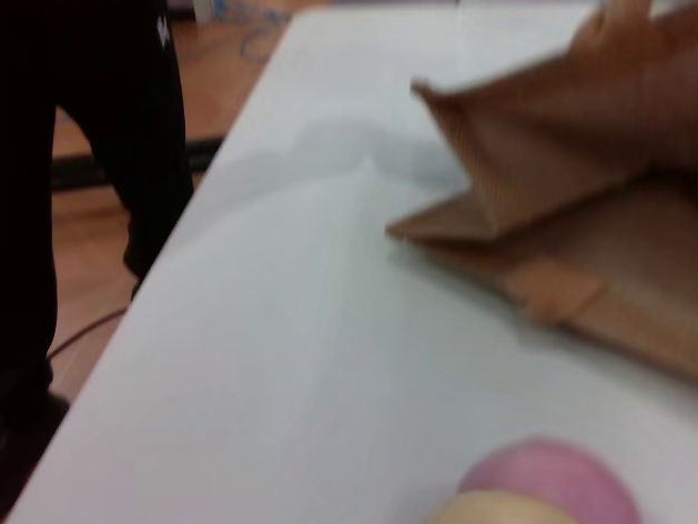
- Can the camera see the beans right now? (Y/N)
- N.
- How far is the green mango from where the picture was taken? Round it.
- I don't see any green mango in this image.
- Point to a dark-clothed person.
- x=145, y=140
